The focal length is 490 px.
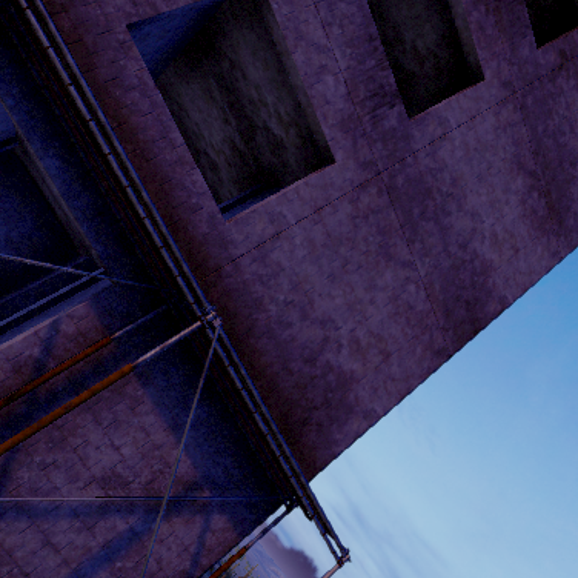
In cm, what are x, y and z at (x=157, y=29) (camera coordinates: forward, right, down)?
(897, -237, -475)

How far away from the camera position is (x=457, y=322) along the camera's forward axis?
9859 millimetres

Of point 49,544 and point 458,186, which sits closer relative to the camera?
point 49,544

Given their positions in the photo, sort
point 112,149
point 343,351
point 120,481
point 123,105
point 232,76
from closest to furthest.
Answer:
1. point 112,149
2. point 123,105
3. point 120,481
4. point 343,351
5. point 232,76

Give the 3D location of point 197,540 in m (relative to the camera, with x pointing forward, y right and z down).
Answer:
(7.71, -1.37, 3.84)

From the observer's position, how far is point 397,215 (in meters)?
8.87

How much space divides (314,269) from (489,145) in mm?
4783

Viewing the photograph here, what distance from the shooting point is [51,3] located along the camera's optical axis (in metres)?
6.05

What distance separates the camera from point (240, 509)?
26.3 feet

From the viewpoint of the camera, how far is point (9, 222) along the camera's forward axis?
16.5 m

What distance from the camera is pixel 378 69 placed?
8359 mm

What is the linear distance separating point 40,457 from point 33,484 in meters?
0.36

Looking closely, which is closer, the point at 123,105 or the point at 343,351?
the point at 123,105

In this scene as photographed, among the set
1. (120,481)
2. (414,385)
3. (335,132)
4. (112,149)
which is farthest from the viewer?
(414,385)

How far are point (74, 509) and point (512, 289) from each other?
359 inches

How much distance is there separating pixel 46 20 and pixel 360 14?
5.37m

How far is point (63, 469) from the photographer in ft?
22.0

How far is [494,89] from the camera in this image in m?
9.70

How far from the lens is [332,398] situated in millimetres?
8619

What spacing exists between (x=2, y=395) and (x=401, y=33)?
35.2ft

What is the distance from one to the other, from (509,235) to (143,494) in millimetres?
8533

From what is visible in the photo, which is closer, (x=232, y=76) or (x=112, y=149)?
(x=112, y=149)

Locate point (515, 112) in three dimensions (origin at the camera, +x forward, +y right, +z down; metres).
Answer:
(10.06, 4.80, -3.71)
